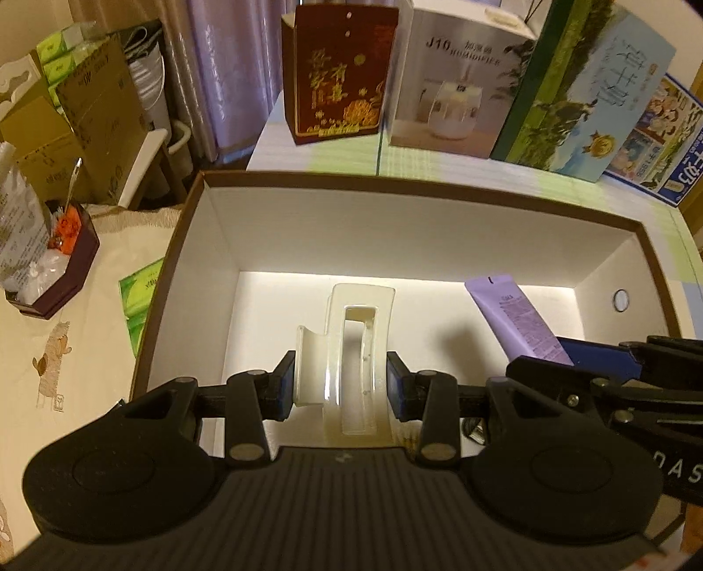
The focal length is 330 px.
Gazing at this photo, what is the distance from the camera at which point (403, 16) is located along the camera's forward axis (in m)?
0.242

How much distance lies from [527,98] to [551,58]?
0.194 ft

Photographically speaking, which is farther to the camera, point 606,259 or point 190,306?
point 606,259

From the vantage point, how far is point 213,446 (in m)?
0.196

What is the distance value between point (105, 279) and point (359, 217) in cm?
62.6

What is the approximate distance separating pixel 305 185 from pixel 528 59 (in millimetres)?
277

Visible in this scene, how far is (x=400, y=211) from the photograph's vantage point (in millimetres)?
199

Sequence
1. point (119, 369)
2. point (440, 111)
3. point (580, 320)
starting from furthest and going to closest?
point (119, 369) > point (440, 111) > point (580, 320)

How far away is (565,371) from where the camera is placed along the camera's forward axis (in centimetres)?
10.5

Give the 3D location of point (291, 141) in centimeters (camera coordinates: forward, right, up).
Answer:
(36.1, -6.2, 16.3)

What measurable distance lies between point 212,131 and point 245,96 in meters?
0.225

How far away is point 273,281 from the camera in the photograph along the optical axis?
0.884 ft

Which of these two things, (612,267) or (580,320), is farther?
(580,320)

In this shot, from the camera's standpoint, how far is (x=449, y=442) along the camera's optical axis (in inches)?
2.44

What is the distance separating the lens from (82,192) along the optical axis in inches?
24.63

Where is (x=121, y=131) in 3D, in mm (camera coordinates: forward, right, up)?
(724, -647, 429)

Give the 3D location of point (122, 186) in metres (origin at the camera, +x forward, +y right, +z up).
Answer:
(0.753, -0.629, 0.264)

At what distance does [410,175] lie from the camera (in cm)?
34.4

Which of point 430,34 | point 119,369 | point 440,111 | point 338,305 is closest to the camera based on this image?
point 338,305

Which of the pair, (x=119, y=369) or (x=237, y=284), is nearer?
(x=237, y=284)

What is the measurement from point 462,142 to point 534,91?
112mm

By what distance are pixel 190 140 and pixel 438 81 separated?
129.5cm

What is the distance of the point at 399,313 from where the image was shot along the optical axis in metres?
0.262
